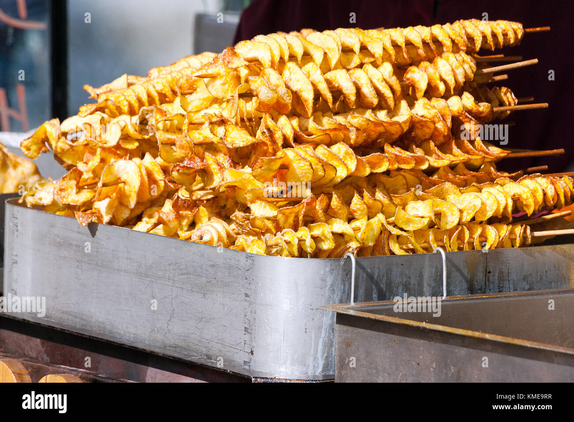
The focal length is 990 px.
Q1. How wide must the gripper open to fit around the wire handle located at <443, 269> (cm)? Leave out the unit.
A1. 0.4

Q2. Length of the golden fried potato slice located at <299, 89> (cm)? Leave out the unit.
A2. 6.2

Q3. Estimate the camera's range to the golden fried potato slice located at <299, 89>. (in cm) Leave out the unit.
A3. 103.9

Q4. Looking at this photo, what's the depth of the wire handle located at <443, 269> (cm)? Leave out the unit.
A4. 101.8

